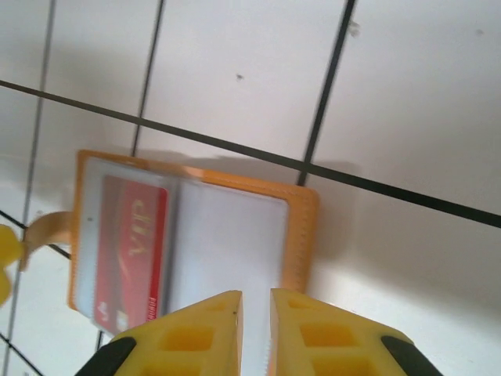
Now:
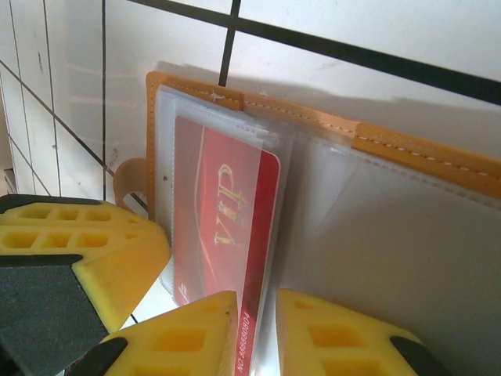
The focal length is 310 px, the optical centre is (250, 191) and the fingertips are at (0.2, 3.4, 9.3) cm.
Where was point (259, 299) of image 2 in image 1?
[158, 282]
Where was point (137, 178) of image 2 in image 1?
[61, 226]
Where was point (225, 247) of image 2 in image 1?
[137, 255]
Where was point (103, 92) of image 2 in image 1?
[30, 173]
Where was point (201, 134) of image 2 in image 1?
[121, 184]
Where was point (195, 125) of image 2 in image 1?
[116, 179]
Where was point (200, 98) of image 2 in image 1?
[119, 163]
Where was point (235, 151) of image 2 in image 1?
[144, 191]
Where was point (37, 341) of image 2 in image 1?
out of view
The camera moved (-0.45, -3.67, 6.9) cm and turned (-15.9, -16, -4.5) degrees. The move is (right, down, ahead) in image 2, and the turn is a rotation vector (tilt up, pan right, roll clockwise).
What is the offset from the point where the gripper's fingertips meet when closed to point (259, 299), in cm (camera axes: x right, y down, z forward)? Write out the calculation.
In image 1: (158, 282)
Lens distortion: small
With the camera's turn undone = (158, 282) rotated by (15.9, 16, 4.5) degrees = (246, 188)
Shift in y = 188 − 299 = -111 px
Pixels from centre = 188 − 191 = -3 px
Depth = (focal length × move down − pixels from centre × move ahead) ÷ shift = (310 × (-3.67) − (-3) × 6.9) ÷ (-111) = (-1137.7 − (-20.7)) ÷ (-111) = -1117 ÷ (-111) = 10.1 cm
Right of the camera = (x − centre x) × depth ÷ focal length = (259 − 250) × 10.1 ÷ 310 = 0.3 cm
Down from the camera = (y − centre y) × depth ÷ focal length = (299 − 191) × 10.1 ÷ 310 = 3.5 cm
Offset = (right, down, depth) − fingertips = (0.3, 3.5, 10.1) − (0.2, 3.4, 9.3) = (0.1, 0.1, 0.8) cm
Would closing now pinch that exact spot? maybe
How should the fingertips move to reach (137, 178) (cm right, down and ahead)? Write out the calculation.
In image 1: (61, 226)
Lens distortion: small
With the camera's turn undone = (61, 226) rotated by (15.9, 16, 4.5) degrees = (165, 130)
Shift in y = 130 − 178 = -48 px
Pixels from centre = 130 − 191 = -61 px
Depth = (focal length × move down − pixels from centre × move ahead) ÷ shift = (310 × (-3.67) − (-61) × 6.9) ÷ (-48) = (-1137.7 − (-420.9)) ÷ (-48) = -716.8 ÷ (-48) = 14.9 cm
Right of the camera = (x − centre x) × depth ÷ focal length = (137 − 250) × 14.9 ÷ 310 = -5.4 cm
Down from the camera = (y − centre y) × depth ÷ focal length = (178 − 191) × 14.9 ÷ 310 = -0.6 cm
Offset = (right, down, depth) − fingertips = (-5.4, -0.6, 14.9) − (0.2, 3.4, 9.3) = (-5.6, -4.0, 5.6) cm
Would closing now pinch that exact spot? no
